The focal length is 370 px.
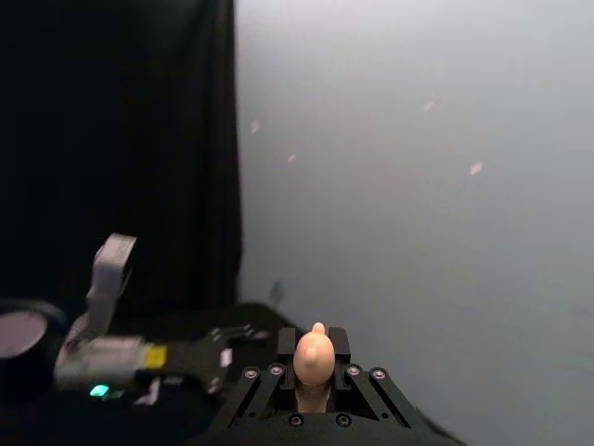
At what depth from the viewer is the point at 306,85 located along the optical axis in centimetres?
74.3

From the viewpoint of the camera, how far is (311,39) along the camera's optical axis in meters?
0.719

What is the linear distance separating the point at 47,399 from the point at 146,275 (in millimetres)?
447

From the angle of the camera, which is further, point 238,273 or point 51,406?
point 238,273

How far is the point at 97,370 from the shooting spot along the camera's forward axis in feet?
1.203

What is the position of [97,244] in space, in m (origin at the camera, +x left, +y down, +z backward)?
(0.485, 0.053, -0.893)

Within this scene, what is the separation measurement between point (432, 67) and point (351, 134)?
0.588 feet

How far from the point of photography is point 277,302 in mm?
890

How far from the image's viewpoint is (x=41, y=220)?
32.50 inches

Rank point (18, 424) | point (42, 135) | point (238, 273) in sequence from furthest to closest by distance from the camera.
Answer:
point (238, 273) → point (42, 135) → point (18, 424)

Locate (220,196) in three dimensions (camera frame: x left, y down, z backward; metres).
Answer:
(0.204, -0.073, -1.003)

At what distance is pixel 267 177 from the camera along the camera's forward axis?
2.954 feet

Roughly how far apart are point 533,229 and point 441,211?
0.118 metres

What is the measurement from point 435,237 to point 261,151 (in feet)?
1.768

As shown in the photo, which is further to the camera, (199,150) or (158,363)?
(199,150)

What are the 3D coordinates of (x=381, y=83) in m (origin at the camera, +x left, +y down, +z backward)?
(-0.136, -0.220, -0.571)

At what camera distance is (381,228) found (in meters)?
0.590

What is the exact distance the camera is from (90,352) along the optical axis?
369mm

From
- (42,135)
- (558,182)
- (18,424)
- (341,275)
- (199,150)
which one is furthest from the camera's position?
(199,150)

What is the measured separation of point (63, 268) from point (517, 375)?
92.2 centimetres

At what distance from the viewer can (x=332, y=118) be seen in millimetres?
677

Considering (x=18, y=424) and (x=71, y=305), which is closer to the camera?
(x=18, y=424)

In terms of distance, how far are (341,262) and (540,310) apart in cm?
34.0
